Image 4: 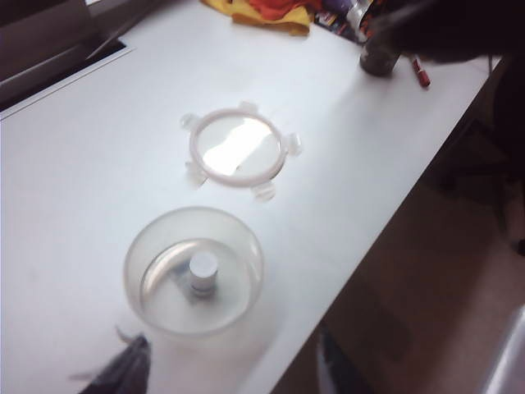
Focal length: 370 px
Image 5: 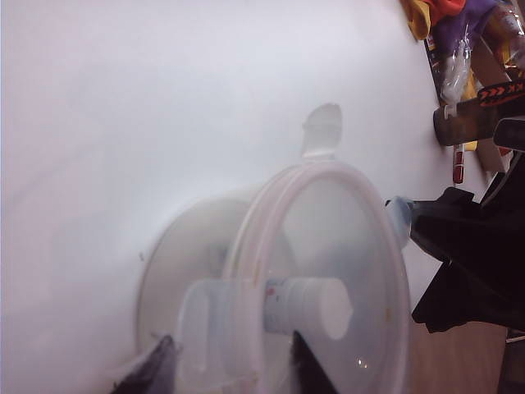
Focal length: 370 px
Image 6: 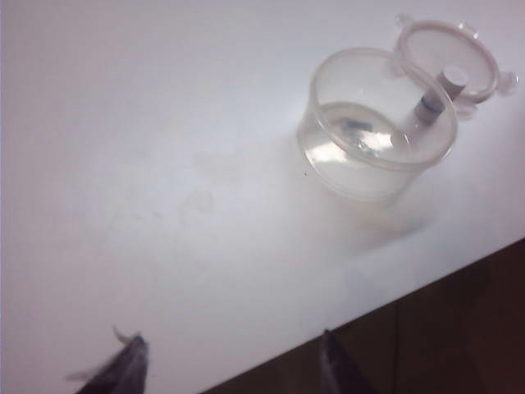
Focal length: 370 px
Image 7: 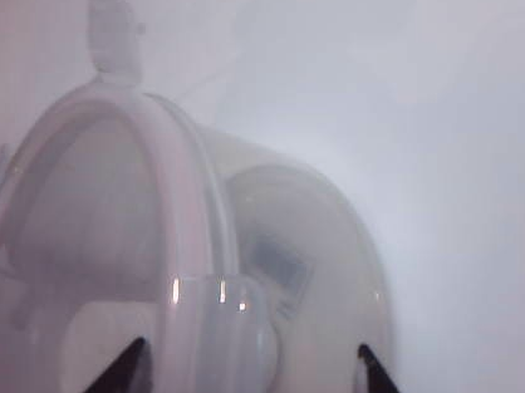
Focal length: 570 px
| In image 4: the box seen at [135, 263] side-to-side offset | Left: 16.7 cm |
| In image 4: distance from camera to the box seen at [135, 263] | 48.0 cm |
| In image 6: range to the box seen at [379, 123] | 46.3 cm |
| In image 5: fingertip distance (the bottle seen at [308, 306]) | 11.0 cm |
